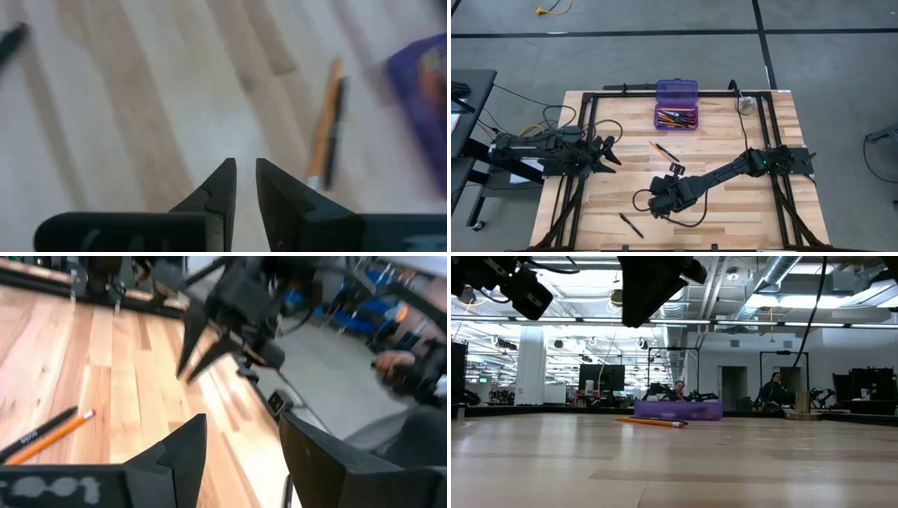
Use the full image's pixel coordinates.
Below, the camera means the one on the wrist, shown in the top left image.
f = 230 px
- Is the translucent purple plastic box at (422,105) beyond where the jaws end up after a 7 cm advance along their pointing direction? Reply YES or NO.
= YES.
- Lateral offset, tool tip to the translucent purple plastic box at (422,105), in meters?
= right: 0.24
